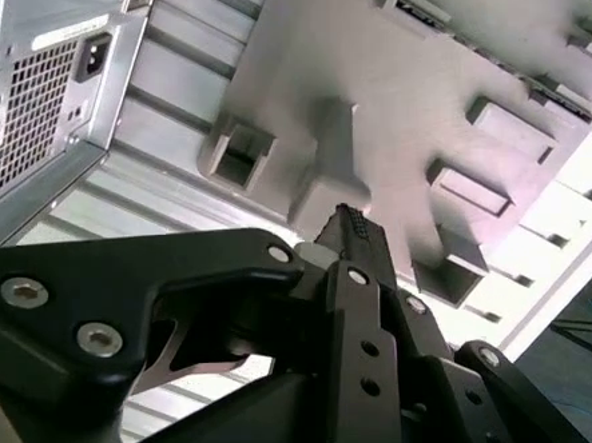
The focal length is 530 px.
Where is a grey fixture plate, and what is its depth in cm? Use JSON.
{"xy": [325, 43], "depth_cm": 31.5}
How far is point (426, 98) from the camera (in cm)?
32.8
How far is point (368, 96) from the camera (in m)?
0.329
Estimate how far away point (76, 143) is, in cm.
33.2
